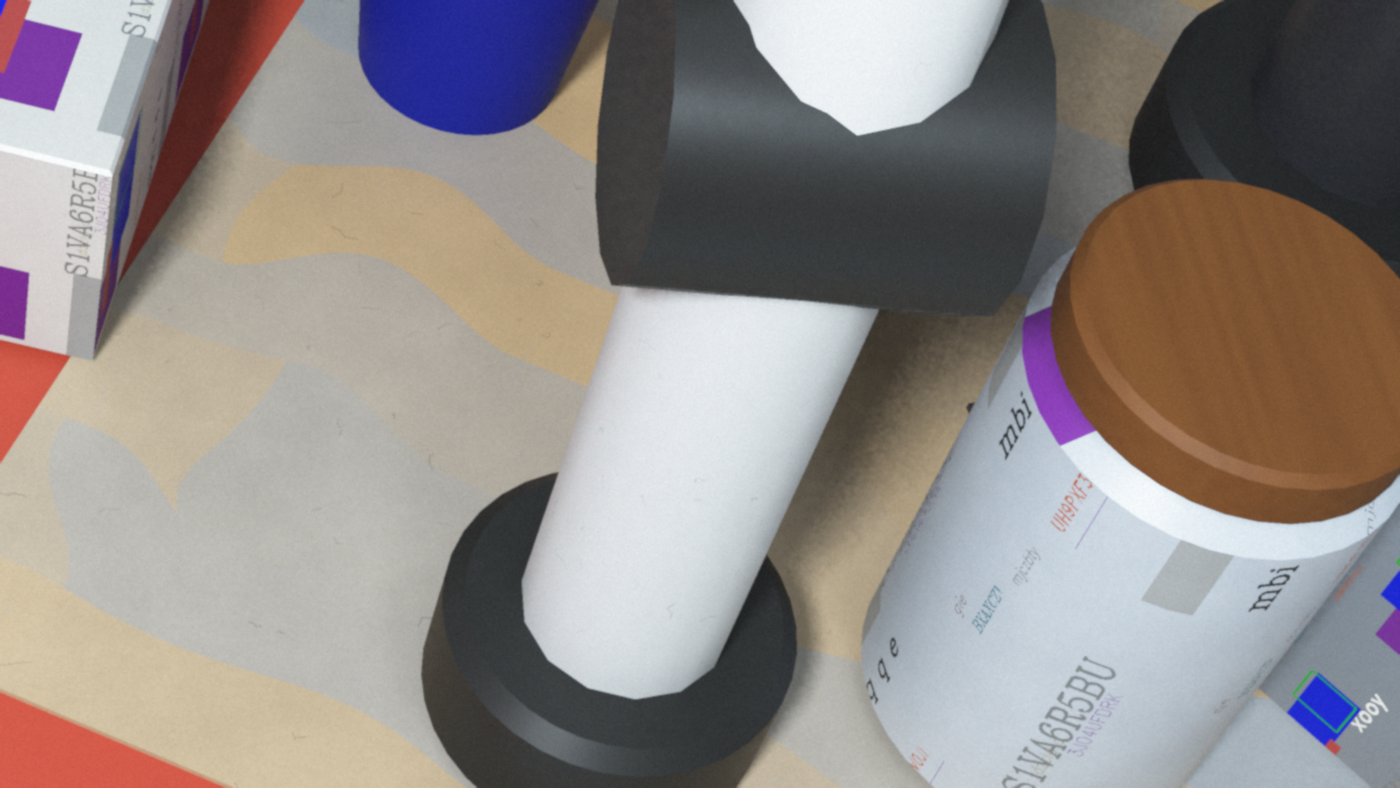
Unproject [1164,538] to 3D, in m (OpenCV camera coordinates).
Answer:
(0.085, 0.027, 0.498)

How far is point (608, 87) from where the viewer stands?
1.503 feet

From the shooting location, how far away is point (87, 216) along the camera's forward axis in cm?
56.5

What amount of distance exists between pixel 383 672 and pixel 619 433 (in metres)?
0.113

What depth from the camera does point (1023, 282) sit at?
68.7 cm

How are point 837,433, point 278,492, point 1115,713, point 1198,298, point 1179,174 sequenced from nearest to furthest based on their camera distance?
1. point 1198,298
2. point 1115,713
3. point 278,492
4. point 837,433
5. point 1179,174

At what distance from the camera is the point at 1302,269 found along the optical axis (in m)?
0.518

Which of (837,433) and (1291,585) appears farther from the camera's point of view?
(837,433)

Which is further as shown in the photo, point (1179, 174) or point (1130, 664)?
point (1179, 174)

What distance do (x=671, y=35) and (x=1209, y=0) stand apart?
39.3 cm

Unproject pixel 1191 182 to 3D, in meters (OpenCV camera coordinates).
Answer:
(0.095, -0.041, 0.525)

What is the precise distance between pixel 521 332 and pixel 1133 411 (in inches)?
7.60

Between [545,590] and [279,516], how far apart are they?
84mm

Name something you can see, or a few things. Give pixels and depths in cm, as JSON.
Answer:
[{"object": "jar", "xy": [1144, 496], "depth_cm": 49.7}]

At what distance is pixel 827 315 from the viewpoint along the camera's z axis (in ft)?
1.476

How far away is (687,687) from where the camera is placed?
21.53 inches

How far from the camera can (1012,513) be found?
0.522 metres

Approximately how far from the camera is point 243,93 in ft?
2.180
